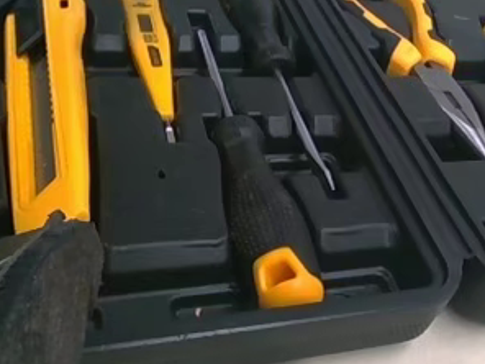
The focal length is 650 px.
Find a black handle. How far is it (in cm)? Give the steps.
Position in the image: (246, 4)
Endpoints: (238, 30), (275, 12)
Apparent size = √((275 − 238)² + (30 − 12)²) = 41 px
Actual size ≈ 2.1 cm
Depth = focal length × actual size / apparent size = 650 × 2.1 / 41 = 33.3 cm
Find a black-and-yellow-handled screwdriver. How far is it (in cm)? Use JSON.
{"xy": [269, 230], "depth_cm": 21.3}
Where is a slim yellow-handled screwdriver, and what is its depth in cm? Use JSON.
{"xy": [145, 23], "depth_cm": 29.5}
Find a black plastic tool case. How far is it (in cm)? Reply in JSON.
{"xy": [421, 213], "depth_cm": 23.1}
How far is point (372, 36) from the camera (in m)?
0.320
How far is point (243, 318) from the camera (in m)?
0.191
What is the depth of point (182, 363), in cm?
18.7
